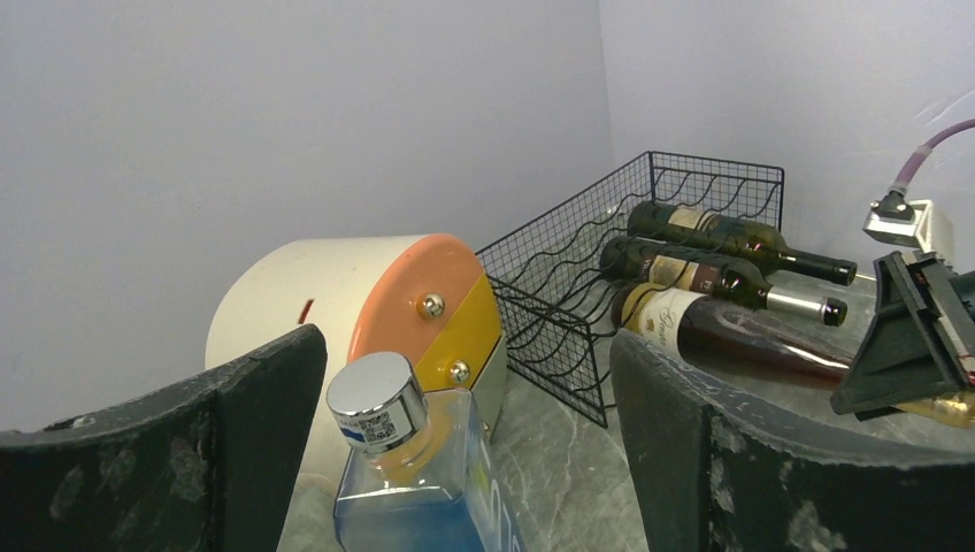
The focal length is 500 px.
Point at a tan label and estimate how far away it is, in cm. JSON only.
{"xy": [685, 217], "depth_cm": 69.3}
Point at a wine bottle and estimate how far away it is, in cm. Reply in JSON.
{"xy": [736, 236], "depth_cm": 64.2}
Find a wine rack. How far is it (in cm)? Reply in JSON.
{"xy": [560, 270], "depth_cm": 78.5}
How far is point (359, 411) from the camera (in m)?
0.173
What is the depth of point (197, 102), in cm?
51.2
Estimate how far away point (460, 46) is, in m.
0.675
